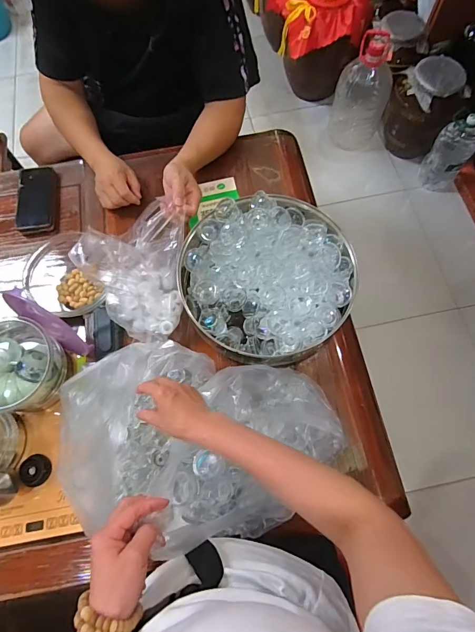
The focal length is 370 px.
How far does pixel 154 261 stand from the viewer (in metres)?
0.698

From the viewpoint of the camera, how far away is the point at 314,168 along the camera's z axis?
1.794 meters

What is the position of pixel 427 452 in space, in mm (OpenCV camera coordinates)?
(682, 493, 1320)

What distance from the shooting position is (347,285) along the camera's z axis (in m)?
0.662

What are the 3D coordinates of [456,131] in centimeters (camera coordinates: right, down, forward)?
(80.0, -67.6, 134.2)

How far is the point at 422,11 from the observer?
1478mm

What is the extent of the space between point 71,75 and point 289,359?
0.792 m

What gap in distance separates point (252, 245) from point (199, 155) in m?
0.231

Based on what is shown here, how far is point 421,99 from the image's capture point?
1.351m

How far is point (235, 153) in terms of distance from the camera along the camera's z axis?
2.780ft

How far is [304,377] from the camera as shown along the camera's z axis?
2.070 ft

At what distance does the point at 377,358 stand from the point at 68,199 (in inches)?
50.19

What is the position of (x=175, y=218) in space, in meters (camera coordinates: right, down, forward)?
(-0.116, -0.183, 0.686)

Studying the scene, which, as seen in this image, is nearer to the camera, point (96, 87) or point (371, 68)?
point (96, 87)

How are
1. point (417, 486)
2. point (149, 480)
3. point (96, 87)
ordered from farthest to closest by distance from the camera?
point (417, 486)
point (96, 87)
point (149, 480)

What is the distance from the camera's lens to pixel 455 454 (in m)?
1.274

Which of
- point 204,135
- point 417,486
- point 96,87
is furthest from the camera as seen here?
point 417,486

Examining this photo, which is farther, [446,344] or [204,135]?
[446,344]

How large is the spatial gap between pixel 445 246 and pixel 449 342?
392 millimetres

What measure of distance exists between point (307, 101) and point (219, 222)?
4.524ft

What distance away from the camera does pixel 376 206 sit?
1710 mm

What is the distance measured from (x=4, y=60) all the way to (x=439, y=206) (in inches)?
87.42

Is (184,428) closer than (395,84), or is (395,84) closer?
(184,428)
